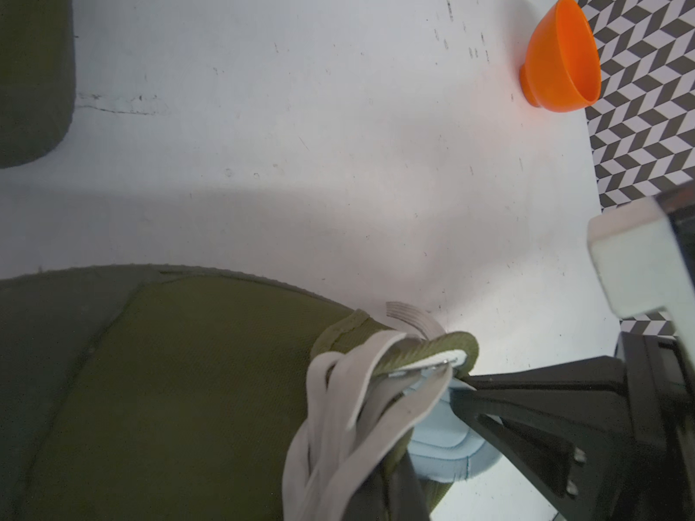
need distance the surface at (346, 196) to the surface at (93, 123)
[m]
0.150 m.
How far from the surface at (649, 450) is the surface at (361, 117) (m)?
0.248 m.
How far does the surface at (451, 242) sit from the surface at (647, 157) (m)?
0.417 m.
